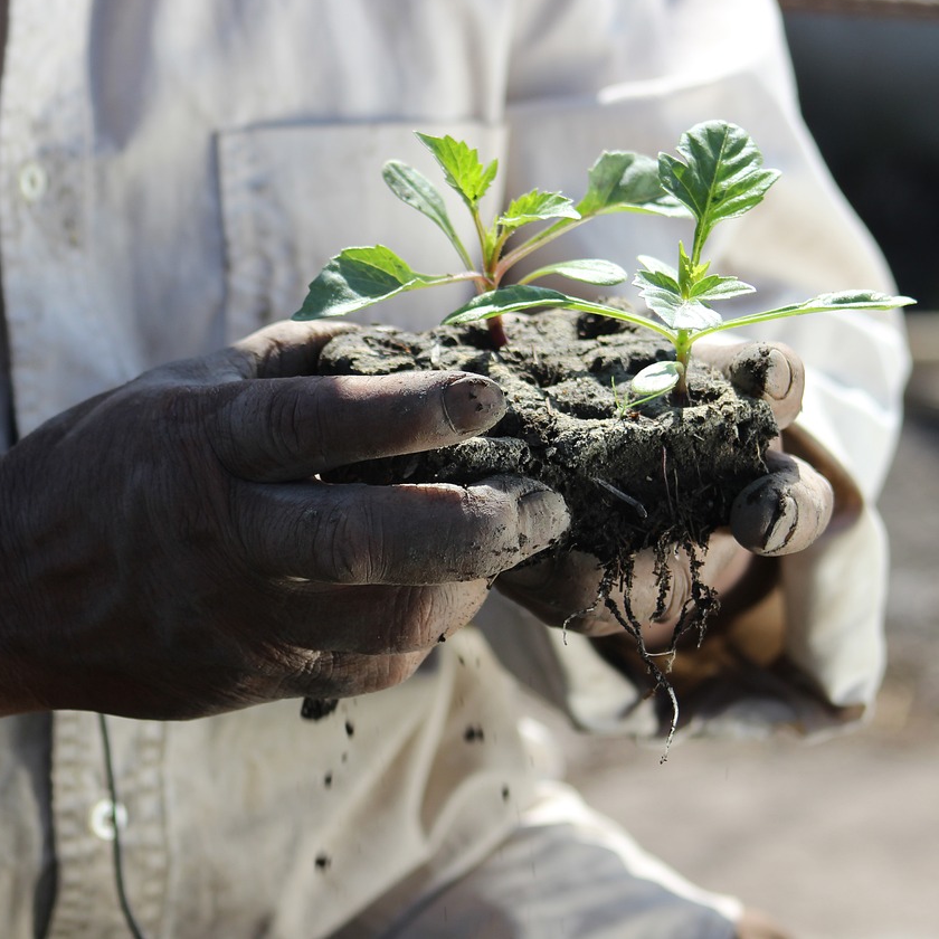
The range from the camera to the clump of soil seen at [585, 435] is 559 millimetres.
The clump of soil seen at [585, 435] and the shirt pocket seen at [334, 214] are 187 millimetres apart.
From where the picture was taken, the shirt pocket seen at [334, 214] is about 709 millimetres away.
